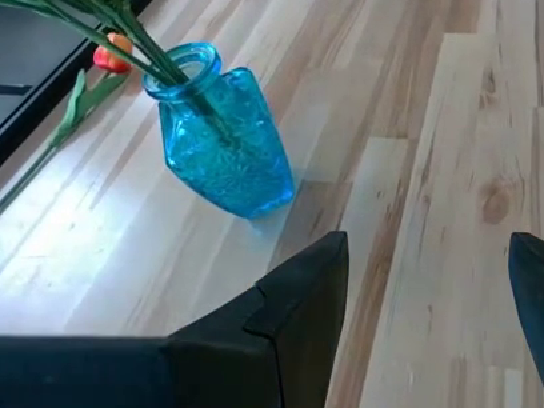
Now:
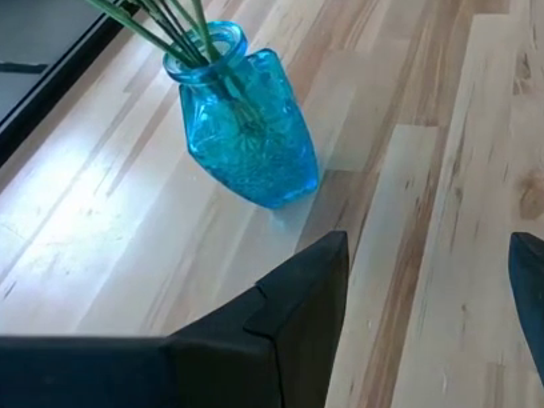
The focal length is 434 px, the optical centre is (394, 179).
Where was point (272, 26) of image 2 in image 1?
[253, 46]
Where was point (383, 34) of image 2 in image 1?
[358, 52]
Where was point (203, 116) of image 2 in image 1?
[180, 131]
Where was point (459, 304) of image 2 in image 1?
[425, 305]
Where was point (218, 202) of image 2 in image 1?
[197, 213]
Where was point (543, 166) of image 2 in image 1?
[506, 173]
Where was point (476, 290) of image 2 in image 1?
[442, 291]
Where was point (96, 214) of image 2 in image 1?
[79, 227]
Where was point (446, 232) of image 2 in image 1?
[414, 238]
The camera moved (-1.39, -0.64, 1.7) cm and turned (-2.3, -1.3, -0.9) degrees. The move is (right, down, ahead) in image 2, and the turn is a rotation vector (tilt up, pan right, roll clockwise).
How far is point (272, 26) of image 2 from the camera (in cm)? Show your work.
Same point in image 1: (253, 46)
Lens distortion: small
With the camera's turn undone = (253, 46) rotated by (2.3, 1.3, 0.9) degrees = (264, 26)
Parallax in x = 264 − 272 = -8 px, too small to triangulate
Depth by eye ≈ 46.0 cm
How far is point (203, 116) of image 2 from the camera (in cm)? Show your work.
Same point in image 1: (180, 131)
Lens distortion: small
With the camera's turn undone = (180, 131) rotated by (2.3, 1.3, 0.9) degrees = (192, 111)
Parallax in x = 192 − 203 = -11 px
Pixels from centre = 192 − 394 = -202 px
Depth = (focal length × move right − pixels from centre × move ahead) / parallax = (434 × (-1.39) − (-202) × 1.7) / (-11) = (-603.26 − (-343.4)) / (-11) = -259.86 / (-11) = 23.6 cm
